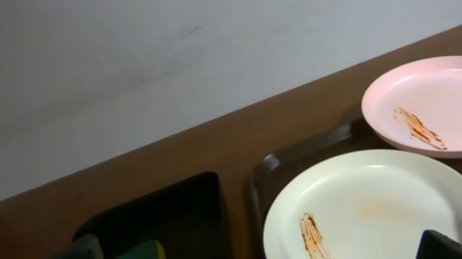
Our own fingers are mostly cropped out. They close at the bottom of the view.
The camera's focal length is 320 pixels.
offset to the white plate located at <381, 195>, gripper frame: Right: 11.9 cm / down: 12.0 cm / forward: 19.0 cm.
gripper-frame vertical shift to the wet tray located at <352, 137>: Down: 11.2 cm.
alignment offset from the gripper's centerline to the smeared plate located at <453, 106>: Right: 24.1 cm / down: 7.0 cm.
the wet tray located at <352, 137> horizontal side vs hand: Right.
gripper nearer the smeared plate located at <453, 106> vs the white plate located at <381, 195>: The white plate.
